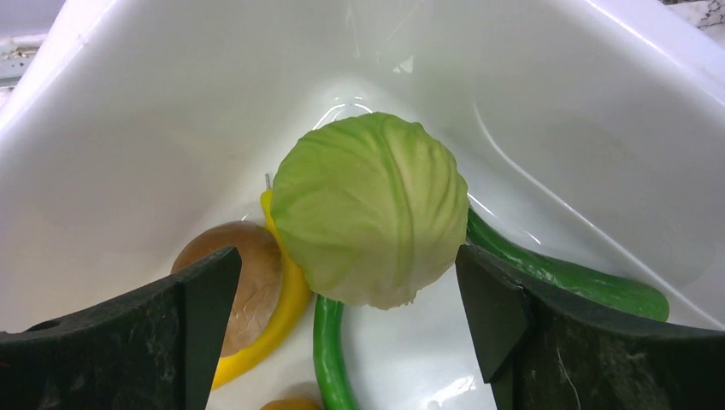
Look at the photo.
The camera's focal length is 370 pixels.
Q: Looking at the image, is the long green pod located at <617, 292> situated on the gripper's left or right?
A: right
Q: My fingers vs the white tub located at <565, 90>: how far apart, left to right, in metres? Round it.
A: 0.08 metres to the right
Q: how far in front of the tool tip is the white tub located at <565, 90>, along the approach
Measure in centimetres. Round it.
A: roughly 3 centimetres
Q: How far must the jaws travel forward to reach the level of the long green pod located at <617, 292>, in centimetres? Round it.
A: roughly 1 centimetre
